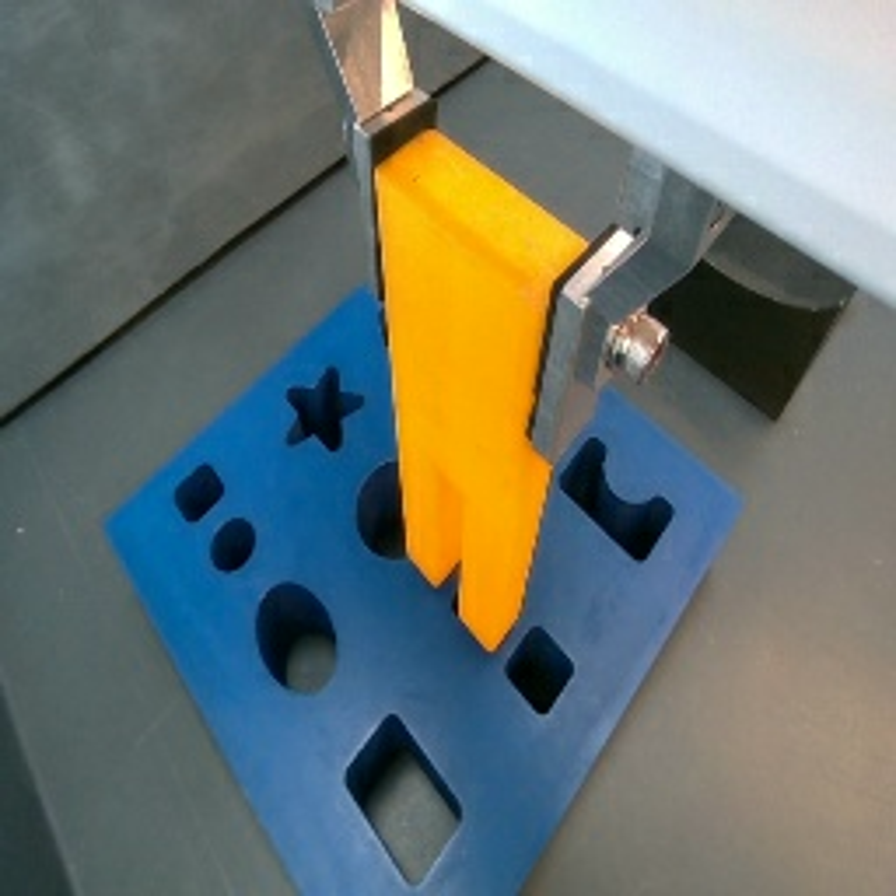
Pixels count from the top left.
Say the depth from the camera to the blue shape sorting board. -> 263 mm
